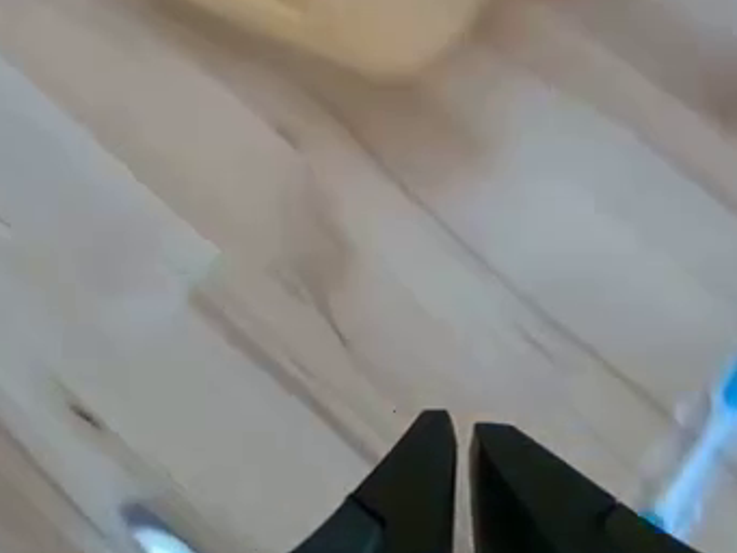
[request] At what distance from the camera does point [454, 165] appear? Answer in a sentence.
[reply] Point [454, 165] sits 9.1 inches from the camera.
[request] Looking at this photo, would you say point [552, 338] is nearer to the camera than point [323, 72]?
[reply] yes
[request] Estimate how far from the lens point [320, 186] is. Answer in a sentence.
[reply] Seen from the camera, point [320, 186] lies at a depth of 9.4 inches.
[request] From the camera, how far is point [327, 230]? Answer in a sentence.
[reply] The distance between the lens and point [327, 230] is 9.3 inches.
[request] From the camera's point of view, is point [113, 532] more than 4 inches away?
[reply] yes
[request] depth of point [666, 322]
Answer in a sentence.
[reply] Point [666, 322] lies at roughly 8.2 inches from the camera.
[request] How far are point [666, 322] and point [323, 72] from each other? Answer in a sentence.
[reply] The real-world distance between point [666, 322] and point [323, 72] is approximately 5.5 inches.
